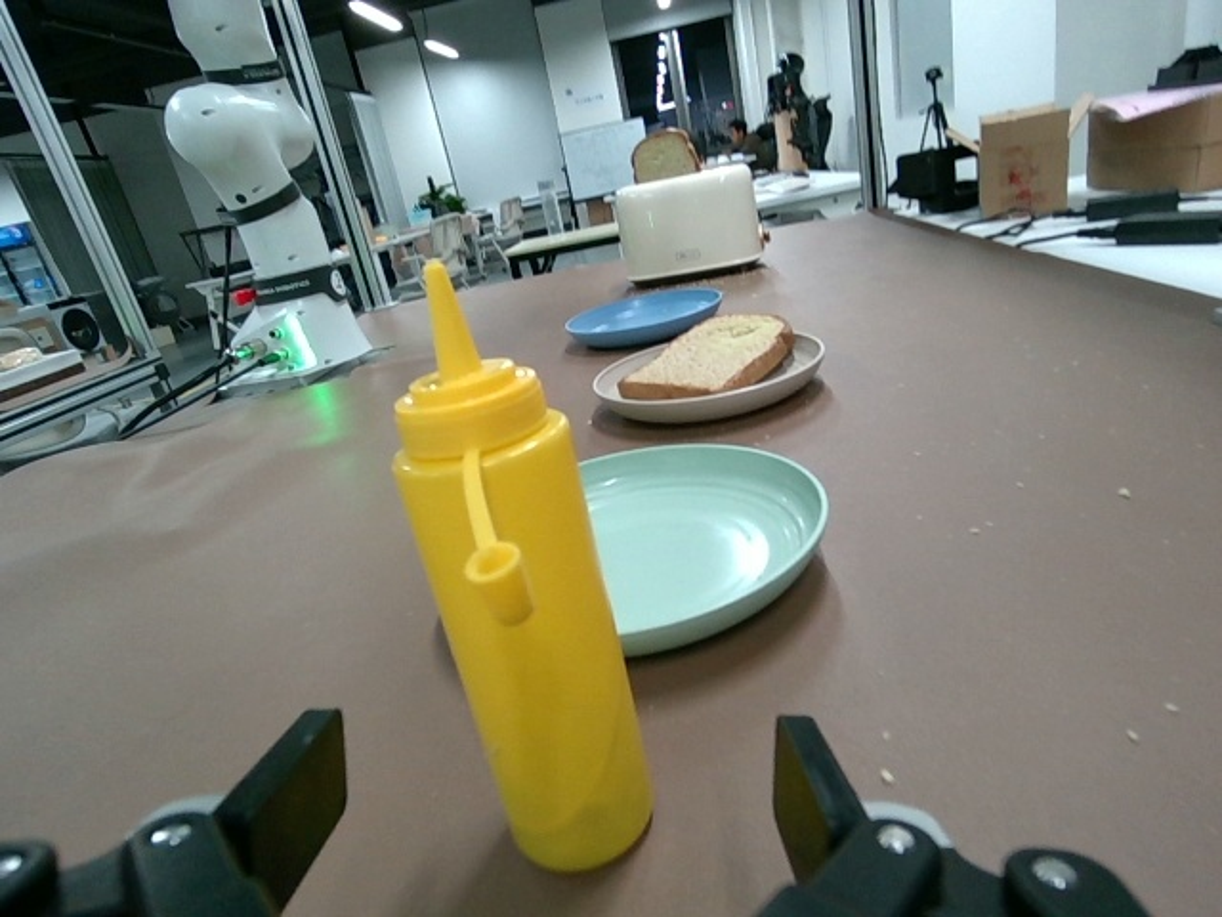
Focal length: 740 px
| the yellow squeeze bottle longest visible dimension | 17.6 cm |
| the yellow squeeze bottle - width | 4.5 cm |
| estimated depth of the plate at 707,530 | 40.3 cm |
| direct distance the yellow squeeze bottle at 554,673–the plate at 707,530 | 21.6 cm |
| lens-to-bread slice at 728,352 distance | 64.8 cm |
